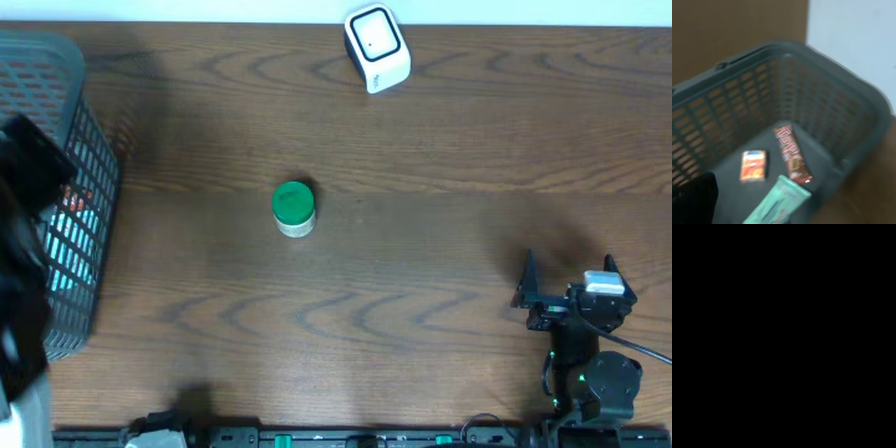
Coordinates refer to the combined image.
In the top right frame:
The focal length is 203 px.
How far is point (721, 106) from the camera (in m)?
0.41
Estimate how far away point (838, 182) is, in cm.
25.1
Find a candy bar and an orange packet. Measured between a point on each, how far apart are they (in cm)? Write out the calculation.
Candy bar: pixel (793, 154), depth ≈ 52.3 cm
Orange packet: pixel (753, 166), depth ≈ 47.9 cm
Gap across the image ≈ 9.3 cm
Depth gap = 52.3 − 47.9 = 4.4 cm
Total distance = √(gap across the image² + depth gap²) = √(9.3² + 4.4²) = 10.3 cm
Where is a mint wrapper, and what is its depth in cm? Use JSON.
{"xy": [780, 202], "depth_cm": 43.2}
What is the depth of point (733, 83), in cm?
39.2
